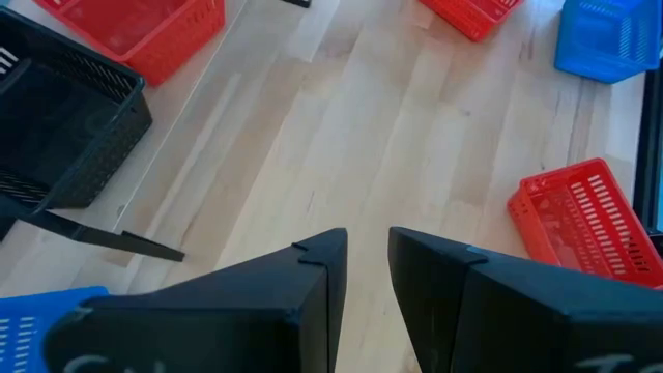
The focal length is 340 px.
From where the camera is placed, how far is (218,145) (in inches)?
17.54

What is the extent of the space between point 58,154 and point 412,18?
51.9 centimetres

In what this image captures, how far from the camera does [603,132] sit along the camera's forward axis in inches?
19.88

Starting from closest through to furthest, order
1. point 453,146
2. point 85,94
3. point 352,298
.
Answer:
point 85,94 < point 352,298 < point 453,146

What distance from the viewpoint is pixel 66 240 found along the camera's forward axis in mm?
392

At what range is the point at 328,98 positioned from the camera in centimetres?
48.2

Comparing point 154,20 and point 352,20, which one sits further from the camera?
point 352,20

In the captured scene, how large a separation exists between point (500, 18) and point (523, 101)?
0.129 m

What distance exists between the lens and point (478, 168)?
0.464m

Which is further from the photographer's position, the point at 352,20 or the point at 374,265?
the point at 352,20

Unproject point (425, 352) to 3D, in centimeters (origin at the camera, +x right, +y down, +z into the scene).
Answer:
(2.2, 3.9, 7.9)

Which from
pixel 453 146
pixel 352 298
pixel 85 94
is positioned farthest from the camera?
pixel 453 146

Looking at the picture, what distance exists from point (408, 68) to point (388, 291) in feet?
1.083

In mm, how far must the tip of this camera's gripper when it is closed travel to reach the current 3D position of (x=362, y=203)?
325

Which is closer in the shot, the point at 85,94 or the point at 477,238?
the point at 85,94

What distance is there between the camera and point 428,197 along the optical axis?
443 mm

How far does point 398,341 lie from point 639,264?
28.8cm

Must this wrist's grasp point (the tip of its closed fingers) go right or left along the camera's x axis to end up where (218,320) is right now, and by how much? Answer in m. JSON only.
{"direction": "left", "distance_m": 0.022}

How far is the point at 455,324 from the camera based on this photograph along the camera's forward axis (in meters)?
0.064

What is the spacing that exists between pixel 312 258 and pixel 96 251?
1.394 ft

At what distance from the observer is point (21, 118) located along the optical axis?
27.9 cm

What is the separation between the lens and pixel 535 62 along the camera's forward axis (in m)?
0.542

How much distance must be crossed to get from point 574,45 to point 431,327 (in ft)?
1.966

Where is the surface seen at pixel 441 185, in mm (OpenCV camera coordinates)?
(144, -6, 450)

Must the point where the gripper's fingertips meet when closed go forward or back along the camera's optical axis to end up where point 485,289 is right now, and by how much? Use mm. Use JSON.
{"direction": "back", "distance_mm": 54}

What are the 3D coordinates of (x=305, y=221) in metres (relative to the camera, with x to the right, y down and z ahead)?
(-0.036, 0.038, 0.419)

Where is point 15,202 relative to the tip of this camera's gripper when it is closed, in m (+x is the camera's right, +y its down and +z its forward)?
(-0.207, -0.012, 0.095)
